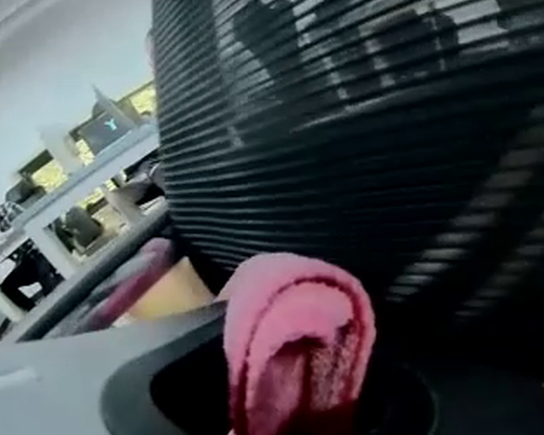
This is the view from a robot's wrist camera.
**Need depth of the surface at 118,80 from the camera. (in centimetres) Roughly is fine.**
238 centimetres

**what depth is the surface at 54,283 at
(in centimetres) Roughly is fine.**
180 centimetres

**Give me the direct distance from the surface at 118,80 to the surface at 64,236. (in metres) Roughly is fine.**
1.73 metres

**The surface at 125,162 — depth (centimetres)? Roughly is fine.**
74 centimetres

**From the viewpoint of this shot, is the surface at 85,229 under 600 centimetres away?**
Yes

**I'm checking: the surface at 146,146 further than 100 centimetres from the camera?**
No

